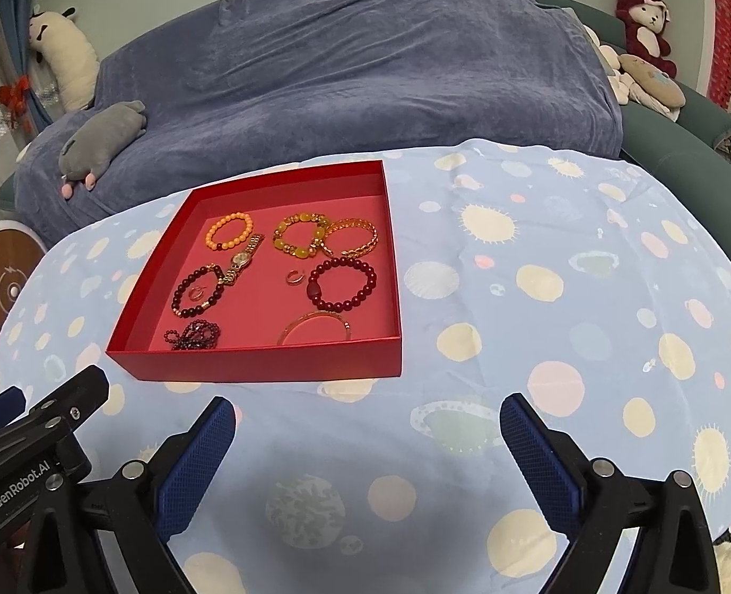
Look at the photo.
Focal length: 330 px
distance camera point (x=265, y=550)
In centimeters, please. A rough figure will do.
15
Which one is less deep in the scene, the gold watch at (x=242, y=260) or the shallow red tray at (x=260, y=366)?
shallow red tray
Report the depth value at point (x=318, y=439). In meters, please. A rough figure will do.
0.20
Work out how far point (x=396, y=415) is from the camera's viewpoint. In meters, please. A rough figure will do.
0.21
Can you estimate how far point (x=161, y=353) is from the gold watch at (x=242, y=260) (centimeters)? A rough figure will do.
14
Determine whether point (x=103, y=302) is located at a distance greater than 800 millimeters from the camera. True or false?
false
